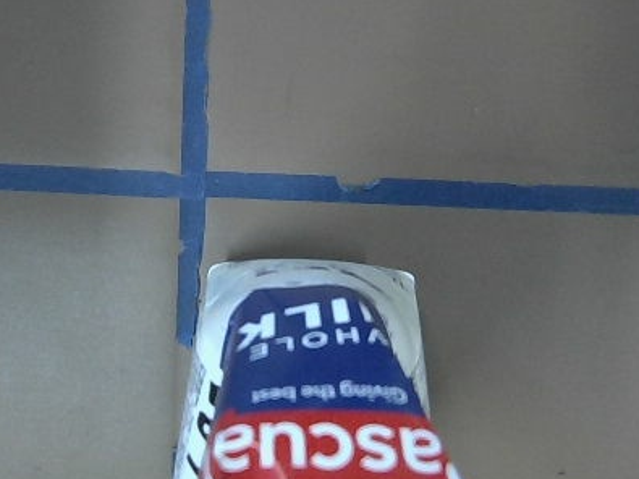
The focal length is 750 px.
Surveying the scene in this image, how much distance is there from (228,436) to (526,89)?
0.19 metres

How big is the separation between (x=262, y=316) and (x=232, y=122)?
118 millimetres

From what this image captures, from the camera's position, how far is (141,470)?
298 millimetres

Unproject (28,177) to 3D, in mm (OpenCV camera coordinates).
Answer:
(-112, -24, 283)

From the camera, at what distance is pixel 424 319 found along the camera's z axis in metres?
0.30

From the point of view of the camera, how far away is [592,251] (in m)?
0.30

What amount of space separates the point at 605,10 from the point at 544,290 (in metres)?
0.10

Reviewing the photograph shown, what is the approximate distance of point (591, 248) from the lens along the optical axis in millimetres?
297

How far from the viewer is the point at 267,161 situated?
0.943 ft

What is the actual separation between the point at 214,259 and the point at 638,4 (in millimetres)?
180

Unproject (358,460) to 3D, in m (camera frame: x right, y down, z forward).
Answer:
(0.007, 0.042, 0.142)

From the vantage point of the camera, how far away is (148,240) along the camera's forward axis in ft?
0.94

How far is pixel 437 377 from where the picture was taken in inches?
11.82

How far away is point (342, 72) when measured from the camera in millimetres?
285

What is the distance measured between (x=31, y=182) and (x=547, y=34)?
200 mm

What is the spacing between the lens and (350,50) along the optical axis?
0.28 m

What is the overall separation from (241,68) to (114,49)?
0.05 m

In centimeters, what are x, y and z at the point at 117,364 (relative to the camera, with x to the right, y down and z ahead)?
(-8.1, 5.0, 29.3)
